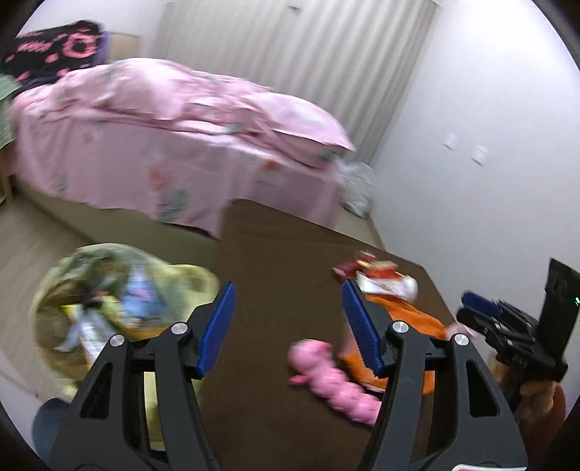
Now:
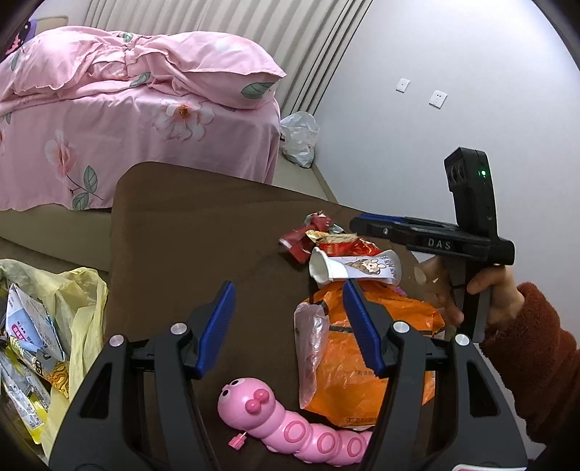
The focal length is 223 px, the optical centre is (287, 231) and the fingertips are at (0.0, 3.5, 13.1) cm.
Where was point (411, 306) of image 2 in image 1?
[422, 318]
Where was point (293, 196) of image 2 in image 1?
[348, 241]
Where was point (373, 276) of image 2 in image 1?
[392, 293]
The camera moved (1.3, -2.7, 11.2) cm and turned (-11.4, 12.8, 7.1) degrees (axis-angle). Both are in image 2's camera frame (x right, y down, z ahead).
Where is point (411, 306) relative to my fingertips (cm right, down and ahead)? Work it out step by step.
Same point in image 1: (422, 318)
Lens distortion: too large to triangulate
Estimated depth ≈ 17.1 cm
Right of the camera ≈ 11.2 cm
Down from the camera ≈ 6.8 cm
Offset = (right, down, depth) − fingertips = (11.2, 6.8, 17.1) − (0.0, 3.5, 13.1) = (11.2, 3.3, 4.0) cm
If I closed now, would that point be between the fingertips? no
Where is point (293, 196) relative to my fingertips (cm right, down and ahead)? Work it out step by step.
Same point in image 1: (348, 241)
Lens distortion: small
Corrected for the turn = (348, 241) rotated by (11.4, -12.8, -7.1) degrees = (295, 192)
Shift in y = 192 − 196 = -4 px, too small to triangulate
Estimated depth ≈ 37.5 cm
Right of the camera = (x − centre x) × depth ÷ focal length = (293 − 287) × 37.5 ÷ 223 = 1.0 cm
Down from the camera = (y − centre y) × depth ÷ focal length = (196 − 231) × 37.5 ÷ 223 = -5.9 cm
Offset = (right, down, depth) − fingertips = (1.0, -5.9, 37.5) − (0.0, 3.5, 13.1) = (1.0, -9.4, 24.4) cm
If I closed now, would that point be between the fingertips? no
